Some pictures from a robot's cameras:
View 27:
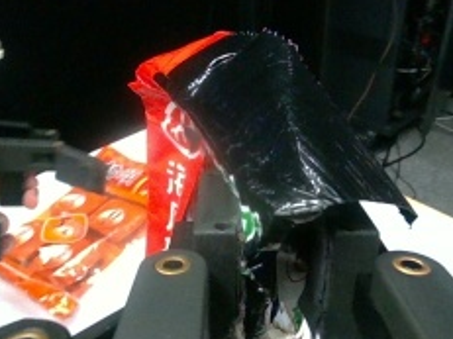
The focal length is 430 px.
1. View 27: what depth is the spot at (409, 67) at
69.1 inches.
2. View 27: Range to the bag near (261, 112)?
4.3 inches.
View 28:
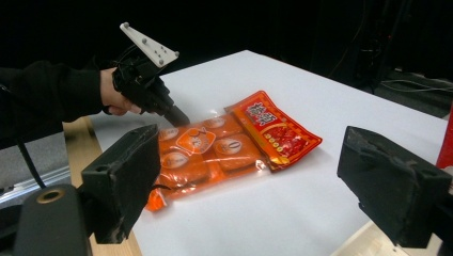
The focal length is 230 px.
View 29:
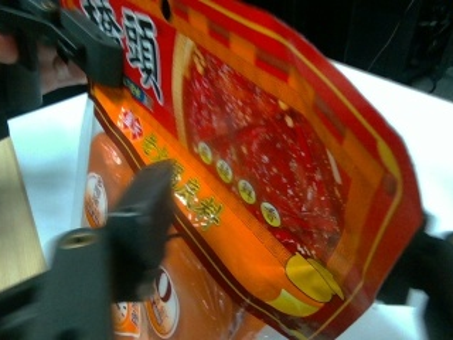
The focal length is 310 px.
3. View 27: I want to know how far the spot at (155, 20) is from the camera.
55.2 inches.
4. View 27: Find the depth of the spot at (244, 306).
3.4 inches.
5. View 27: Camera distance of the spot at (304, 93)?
4.8 inches.
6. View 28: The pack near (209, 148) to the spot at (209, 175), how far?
1.7 inches.
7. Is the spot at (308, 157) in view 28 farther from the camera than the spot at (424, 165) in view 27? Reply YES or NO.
NO.
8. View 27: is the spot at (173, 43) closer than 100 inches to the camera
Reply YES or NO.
YES.
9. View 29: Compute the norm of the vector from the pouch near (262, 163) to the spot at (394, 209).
1.4 inches.
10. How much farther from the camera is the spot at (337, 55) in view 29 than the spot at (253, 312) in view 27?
54.7 inches.
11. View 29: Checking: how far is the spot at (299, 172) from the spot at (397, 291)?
1.6 inches.
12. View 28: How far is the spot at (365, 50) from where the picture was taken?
62.5 inches.
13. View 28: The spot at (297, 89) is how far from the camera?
20.4 inches.
